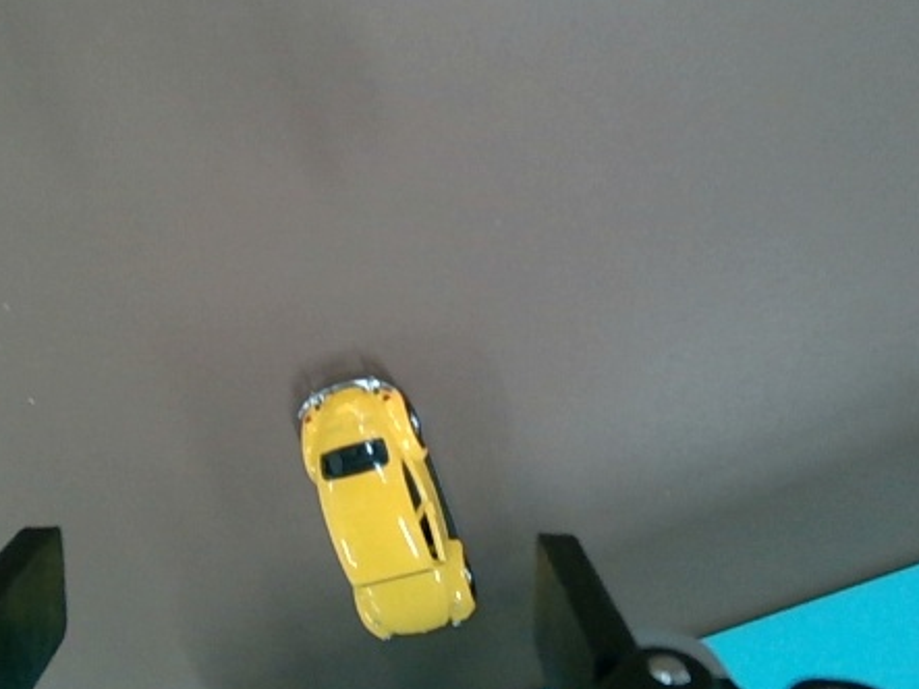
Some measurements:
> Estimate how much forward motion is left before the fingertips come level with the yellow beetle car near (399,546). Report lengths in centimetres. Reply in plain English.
Something like 13.0 centimetres.
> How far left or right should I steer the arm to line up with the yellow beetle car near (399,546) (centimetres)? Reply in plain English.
Best guess: 2.7 centimetres right.
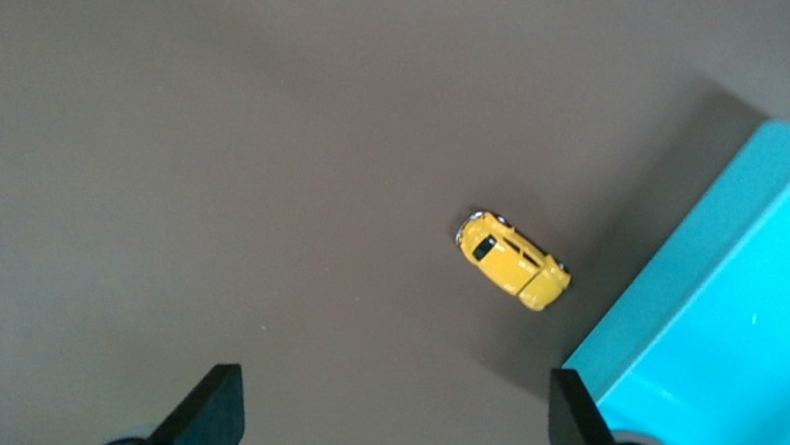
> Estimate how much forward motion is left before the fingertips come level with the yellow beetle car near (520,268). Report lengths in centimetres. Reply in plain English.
Something like 27.9 centimetres.
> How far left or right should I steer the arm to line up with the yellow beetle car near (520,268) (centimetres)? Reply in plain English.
Best guess: 8.6 centimetres right.
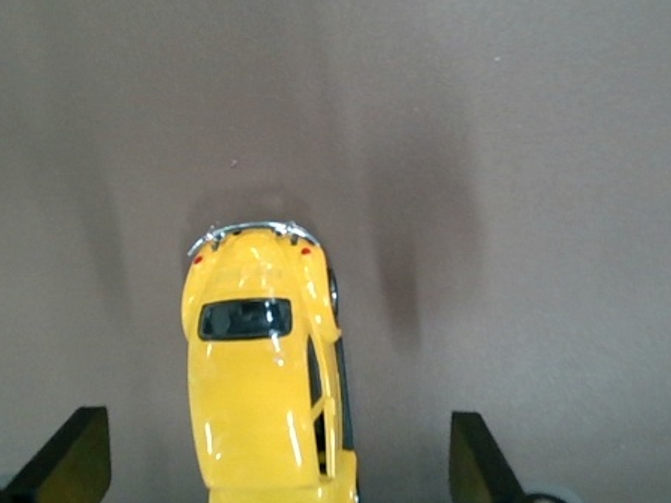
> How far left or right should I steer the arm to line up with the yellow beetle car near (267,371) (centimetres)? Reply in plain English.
Best guess: 0.4 centimetres left.
